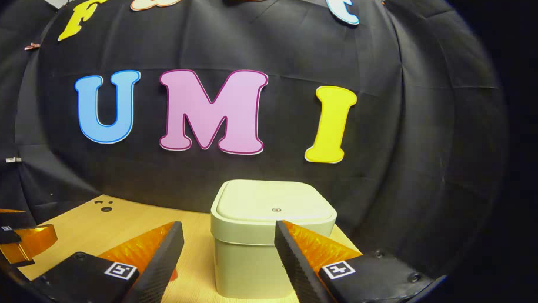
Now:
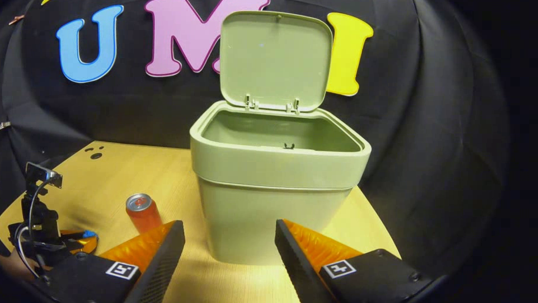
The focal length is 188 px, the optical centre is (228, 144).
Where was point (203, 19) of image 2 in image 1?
[211, 99]
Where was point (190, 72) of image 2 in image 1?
[198, 149]
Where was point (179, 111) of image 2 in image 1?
[187, 181]
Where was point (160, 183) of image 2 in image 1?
hidden
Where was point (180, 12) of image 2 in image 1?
[191, 89]
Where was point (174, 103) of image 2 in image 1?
[183, 172]
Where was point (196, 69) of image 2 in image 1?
[204, 146]
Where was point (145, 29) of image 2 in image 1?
[160, 100]
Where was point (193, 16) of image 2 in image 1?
[202, 96]
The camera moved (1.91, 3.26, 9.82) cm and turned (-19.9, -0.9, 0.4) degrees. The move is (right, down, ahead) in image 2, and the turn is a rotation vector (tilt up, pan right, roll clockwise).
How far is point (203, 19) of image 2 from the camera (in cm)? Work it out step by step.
In image 1: (211, 99)
Lens distortion: too large to triangulate
Depth: about 39.5 cm
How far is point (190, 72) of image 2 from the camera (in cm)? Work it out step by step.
In image 1: (198, 149)
Lens distortion: too large to triangulate
Depth: about 50.0 cm
